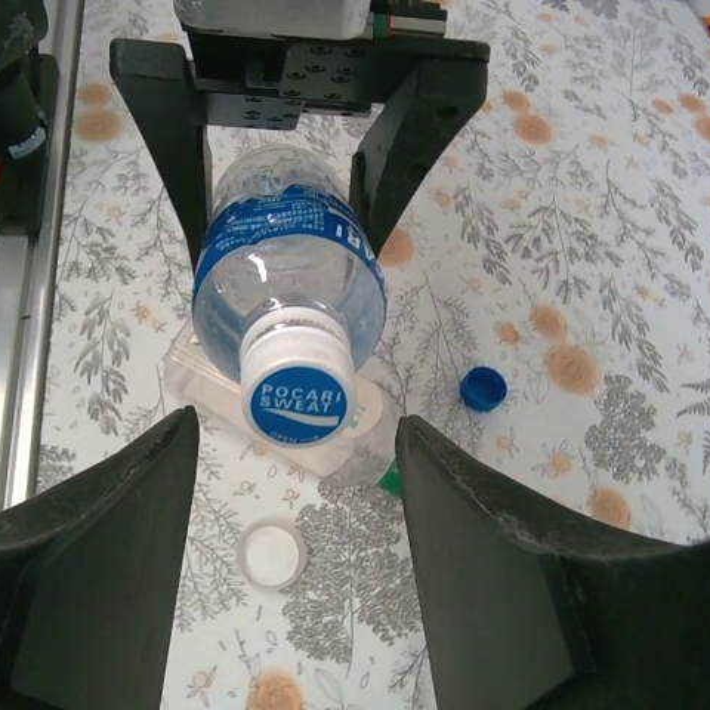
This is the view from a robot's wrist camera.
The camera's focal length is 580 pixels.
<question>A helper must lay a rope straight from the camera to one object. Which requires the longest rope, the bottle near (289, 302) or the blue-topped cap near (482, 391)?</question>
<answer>the blue-topped cap</answer>
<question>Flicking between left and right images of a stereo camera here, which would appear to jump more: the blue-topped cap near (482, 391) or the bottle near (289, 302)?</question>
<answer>the bottle</answer>
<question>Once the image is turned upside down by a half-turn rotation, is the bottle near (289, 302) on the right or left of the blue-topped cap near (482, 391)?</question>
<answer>right</answer>
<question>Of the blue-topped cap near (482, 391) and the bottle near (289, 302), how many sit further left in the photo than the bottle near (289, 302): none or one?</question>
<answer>none</answer>
